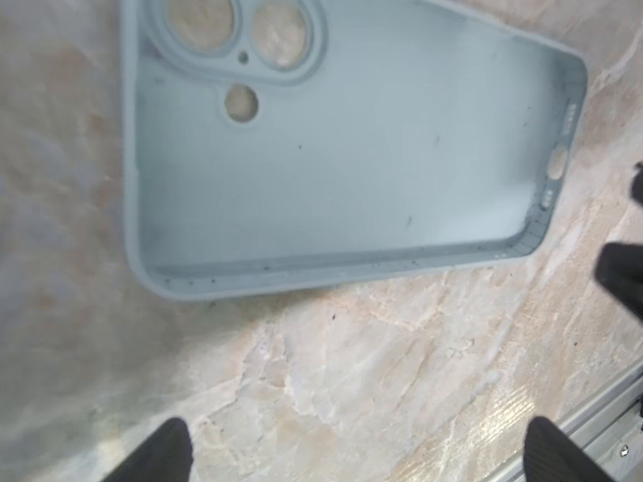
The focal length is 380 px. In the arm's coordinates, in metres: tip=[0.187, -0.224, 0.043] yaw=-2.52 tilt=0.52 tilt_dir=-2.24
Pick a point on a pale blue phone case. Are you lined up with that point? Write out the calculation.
Pale blue phone case: at (340, 153)
Where the gripper would land: (300, 356)
Offset right in the image ≈ 0.014 m
Offset up in the image ≈ 0.060 m
Image right, in the arm's axes = (cos(yaw), sin(yaw)) = (cos(-2.52), sin(-2.52)) = (-0.813, -0.582)
Image up, in the arm's axes = (-sin(yaw), cos(yaw)) = (0.582, -0.813)
Move = offset right * image right + offset up * image up = 0.014 * (-0.813, -0.582) + 0.060 * (0.582, -0.813) = (0.024, -0.057) m
Goal = tip + move = (0.187, -0.224) + (0.024, -0.057) = (0.211, -0.281) m
Distance to move = sqrt(0.024^2 + (-0.057)^2) = 0.062 m
Lined up (within 0.02 m)? 0.062 >= 0.02, so no
